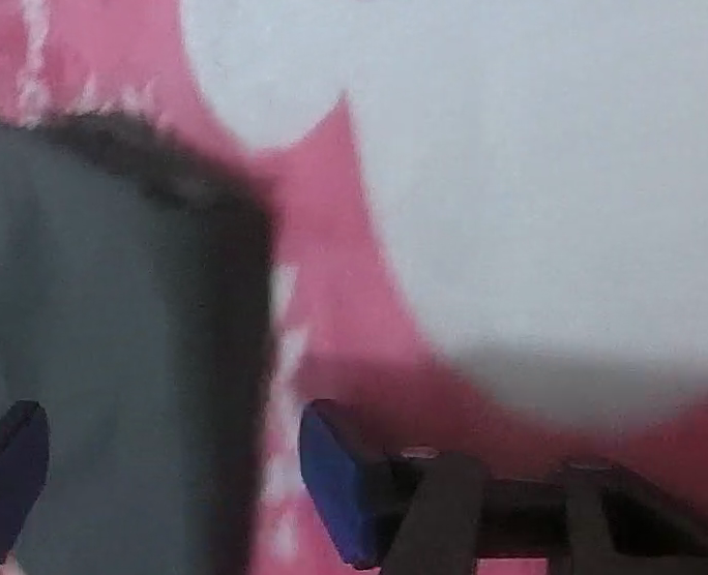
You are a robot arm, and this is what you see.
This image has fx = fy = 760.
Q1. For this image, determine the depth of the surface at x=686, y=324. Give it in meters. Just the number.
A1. 0.102

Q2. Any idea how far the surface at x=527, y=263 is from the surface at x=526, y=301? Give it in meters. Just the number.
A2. 0.006

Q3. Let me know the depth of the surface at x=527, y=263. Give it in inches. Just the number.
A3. 5.0

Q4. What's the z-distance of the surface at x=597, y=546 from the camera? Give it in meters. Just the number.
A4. 0.077

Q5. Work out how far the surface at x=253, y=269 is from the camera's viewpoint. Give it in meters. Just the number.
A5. 0.178

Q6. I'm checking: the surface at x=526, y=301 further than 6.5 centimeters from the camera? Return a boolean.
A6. true

